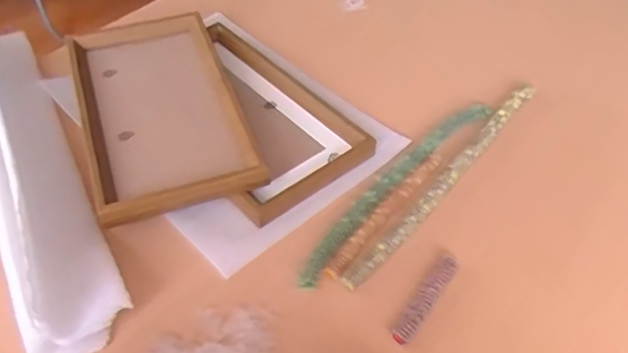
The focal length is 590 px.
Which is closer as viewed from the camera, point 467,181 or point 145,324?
point 145,324

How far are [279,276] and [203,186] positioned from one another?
0.103 meters

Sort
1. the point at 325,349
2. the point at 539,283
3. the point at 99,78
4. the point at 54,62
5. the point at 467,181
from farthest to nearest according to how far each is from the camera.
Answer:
the point at 54,62
the point at 99,78
the point at 467,181
the point at 539,283
the point at 325,349

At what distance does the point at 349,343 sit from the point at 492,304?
4.98 inches

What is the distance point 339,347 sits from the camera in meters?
0.459

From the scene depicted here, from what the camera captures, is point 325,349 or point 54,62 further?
point 54,62

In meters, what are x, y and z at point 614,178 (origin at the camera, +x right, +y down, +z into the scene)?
(0.305, 0.002, 0.593)

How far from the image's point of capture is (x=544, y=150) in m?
0.612

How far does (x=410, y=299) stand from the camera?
482mm

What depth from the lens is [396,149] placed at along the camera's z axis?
2.006ft

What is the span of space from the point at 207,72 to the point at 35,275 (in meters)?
0.271

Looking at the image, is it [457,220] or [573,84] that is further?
[573,84]

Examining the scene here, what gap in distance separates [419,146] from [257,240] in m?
0.190

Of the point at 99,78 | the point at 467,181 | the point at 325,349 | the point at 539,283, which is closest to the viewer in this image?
the point at 325,349

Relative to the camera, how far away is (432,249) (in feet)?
1.694

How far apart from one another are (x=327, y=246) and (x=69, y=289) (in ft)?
0.676

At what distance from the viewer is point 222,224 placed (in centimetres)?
52.9

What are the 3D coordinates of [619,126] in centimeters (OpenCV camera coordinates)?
(33.8, -5.5, 64.9)

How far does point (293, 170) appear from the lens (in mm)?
567

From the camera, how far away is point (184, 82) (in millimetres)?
607

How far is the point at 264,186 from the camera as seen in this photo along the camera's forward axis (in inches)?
21.71

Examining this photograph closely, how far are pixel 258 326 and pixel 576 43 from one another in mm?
545

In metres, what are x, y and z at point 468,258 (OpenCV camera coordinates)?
(0.135, 0.072, 0.513)
